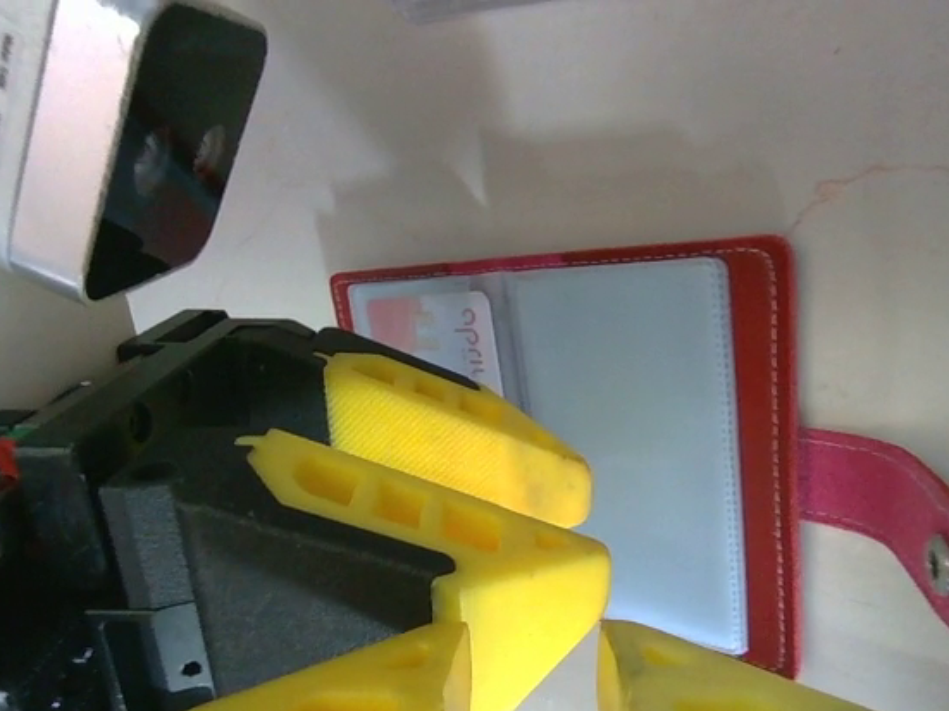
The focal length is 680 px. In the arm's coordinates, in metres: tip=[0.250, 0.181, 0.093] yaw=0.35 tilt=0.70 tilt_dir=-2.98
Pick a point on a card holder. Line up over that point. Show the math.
Card holder: pixel (650, 431)
Going straight down, the gripper lands at: (758, 475)
Gap right in the picture ≈ -0.026 m
Gap up in the picture ≈ 0.004 m
Picture right, in the arm's axes = (cos(yaw), sin(yaw)) = (cos(0.35), sin(0.35)) = (0.939, 0.343)
Picture up, in the arm's axes = (-sin(yaw), cos(yaw)) = (-0.343, 0.939)
Move = gap right × picture right + gap up × picture up = -0.026 × (0.939, 0.343) + 0.004 × (-0.343, 0.939) = (-0.026, -0.005) m
Target = tip + move = (0.250, 0.181) + (-0.026, -0.005) = (0.224, 0.176) m
Distance to move = √((-0.026)² + (-0.005)²) = 0.026 m
Lined up before moving (within 0.02 m)? 0.026 ≥ 0.02, so no
